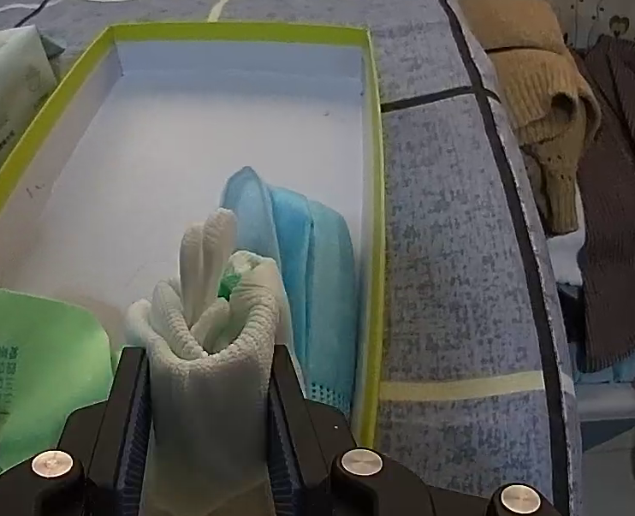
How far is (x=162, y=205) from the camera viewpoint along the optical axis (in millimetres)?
222

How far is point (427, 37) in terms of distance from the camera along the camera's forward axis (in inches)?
11.87

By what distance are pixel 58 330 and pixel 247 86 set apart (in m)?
0.19

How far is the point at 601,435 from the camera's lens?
1.943 feet

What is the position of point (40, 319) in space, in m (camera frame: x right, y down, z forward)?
(-0.078, 0.019, 0.134)

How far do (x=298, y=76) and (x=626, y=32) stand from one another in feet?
2.10

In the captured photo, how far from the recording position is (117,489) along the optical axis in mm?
72

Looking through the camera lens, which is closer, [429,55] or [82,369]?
[82,369]

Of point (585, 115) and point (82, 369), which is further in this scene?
point (585, 115)

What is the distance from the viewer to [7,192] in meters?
0.19

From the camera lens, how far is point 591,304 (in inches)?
20.32

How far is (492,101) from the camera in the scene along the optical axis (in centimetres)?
25.8

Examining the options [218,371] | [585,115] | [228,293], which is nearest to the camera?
[218,371]

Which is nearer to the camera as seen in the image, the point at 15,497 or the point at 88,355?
the point at 15,497

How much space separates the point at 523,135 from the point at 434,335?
29.0cm

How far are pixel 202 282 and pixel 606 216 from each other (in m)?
0.54

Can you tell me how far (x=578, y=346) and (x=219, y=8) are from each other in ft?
1.60

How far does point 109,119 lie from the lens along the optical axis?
0.856ft

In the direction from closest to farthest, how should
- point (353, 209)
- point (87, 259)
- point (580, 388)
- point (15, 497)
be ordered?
point (15, 497)
point (87, 259)
point (353, 209)
point (580, 388)

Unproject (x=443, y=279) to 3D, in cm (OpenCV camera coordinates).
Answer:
(4.9, 0.8, 19.8)

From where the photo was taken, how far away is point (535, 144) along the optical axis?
41.1 cm

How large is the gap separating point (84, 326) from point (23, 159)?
10.7 cm

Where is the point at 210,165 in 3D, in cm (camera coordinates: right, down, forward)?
(-4.9, -4.3, 23.9)
